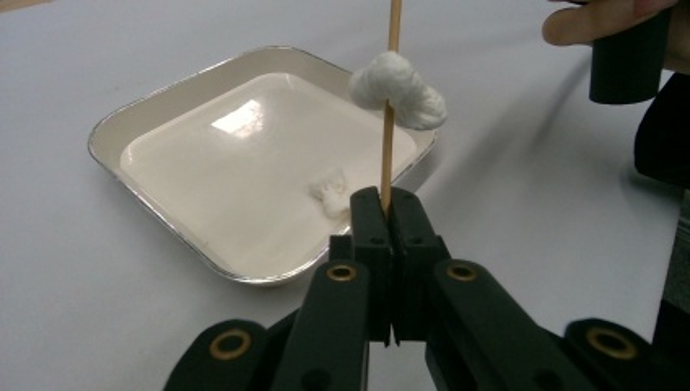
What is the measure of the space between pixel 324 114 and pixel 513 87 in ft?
0.502

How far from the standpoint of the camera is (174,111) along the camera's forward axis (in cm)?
21.8

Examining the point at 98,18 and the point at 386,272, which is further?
the point at 98,18

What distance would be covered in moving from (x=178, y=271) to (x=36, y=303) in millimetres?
54

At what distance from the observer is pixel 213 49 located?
285 millimetres

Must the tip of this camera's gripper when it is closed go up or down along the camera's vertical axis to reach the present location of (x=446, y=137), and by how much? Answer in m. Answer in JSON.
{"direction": "up", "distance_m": 0.043}

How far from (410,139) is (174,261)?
0.481 ft

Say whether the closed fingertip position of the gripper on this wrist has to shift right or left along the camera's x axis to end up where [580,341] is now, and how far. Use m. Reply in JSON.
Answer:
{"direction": "right", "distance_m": 0.027}

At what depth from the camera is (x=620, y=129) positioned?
242mm

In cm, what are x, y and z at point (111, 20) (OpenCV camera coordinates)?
(-20.6, -15.5, 31.0)

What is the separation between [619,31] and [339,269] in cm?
15.7

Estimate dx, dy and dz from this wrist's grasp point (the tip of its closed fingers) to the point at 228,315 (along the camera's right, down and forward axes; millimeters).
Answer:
(-57, 42, 30)

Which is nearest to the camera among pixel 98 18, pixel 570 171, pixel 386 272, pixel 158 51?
pixel 386 272

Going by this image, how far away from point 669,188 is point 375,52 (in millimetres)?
221

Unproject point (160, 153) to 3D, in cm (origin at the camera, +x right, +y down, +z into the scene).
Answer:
(-10.4, -2.3, 19.9)

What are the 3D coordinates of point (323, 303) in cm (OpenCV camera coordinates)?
(-0.4, 1.9, 6.2)

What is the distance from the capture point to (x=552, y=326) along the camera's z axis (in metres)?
0.144

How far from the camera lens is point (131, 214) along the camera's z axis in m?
0.173

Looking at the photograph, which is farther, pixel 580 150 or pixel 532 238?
pixel 580 150

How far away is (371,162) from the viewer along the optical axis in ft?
0.666

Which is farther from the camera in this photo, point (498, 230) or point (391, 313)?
point (498, 230)

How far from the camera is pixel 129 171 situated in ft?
0.618

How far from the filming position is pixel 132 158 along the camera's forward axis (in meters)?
0.195

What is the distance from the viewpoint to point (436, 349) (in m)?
0.072

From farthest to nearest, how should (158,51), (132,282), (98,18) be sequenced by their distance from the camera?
(98,18) > (158,51) > (132,282)

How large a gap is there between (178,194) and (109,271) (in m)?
0.047

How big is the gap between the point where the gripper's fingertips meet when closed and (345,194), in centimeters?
6.8
